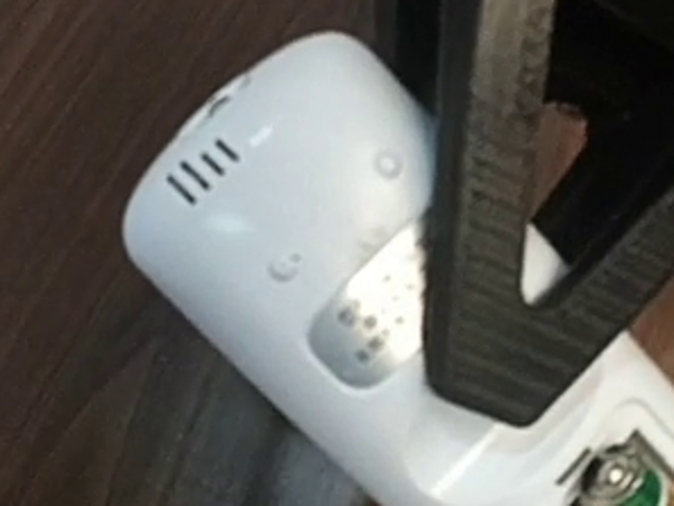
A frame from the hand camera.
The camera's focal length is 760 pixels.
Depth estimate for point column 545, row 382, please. about 3.6 inches
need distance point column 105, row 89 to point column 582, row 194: about 10.5 inches
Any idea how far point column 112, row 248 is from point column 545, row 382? about 9.2 inches
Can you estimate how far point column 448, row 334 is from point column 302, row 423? about 1.0 inches
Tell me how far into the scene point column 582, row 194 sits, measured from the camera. about 4.9 inches
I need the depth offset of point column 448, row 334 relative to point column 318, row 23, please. about -9.8 inches
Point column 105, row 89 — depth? about 13.2 inches
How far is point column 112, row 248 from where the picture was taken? about 11.6 inches
